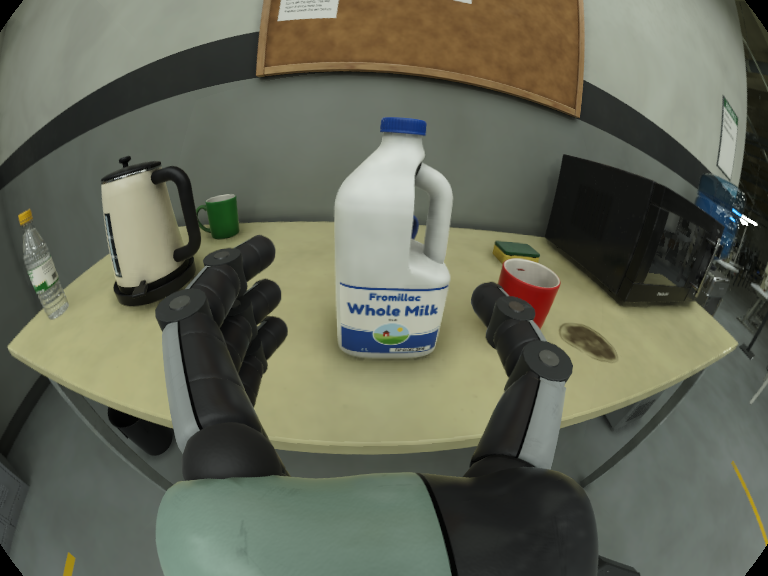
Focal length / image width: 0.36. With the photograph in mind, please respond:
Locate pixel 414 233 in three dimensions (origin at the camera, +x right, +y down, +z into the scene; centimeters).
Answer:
(6.0, -10.7, 53.8)

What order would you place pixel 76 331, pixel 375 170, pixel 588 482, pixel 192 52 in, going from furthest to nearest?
1. pixel 588 482
2. pixel 192 52
3. pixel 76 331
4. pixel 375 170

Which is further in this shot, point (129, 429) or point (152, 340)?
point (129, 429)

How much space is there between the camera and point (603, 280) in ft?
1.609

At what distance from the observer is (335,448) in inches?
8.55

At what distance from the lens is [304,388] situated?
0.263 meters

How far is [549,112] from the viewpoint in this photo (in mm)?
587

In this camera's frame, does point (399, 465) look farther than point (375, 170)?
Yes

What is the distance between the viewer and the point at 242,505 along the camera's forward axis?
0.025 metres

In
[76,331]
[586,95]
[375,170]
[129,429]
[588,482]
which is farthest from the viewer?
[588,482]

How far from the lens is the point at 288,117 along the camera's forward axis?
22.93 inches

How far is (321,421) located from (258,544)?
0.236m

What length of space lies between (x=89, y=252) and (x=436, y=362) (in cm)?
136.7

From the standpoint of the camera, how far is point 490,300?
0.124 meters

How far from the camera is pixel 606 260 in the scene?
48.0 cm

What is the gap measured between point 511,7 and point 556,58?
192 millimetres

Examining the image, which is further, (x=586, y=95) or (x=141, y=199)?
(x=586, y=95)

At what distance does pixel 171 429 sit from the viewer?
93.8 cm

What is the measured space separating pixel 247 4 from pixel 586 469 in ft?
7.003

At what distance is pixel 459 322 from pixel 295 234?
0.438 meters

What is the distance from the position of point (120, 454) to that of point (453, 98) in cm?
129.4

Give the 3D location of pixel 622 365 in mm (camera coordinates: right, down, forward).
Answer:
(355, 115, 295)

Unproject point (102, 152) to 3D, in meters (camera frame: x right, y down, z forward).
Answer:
(-0.962, -0.463, 0.513)
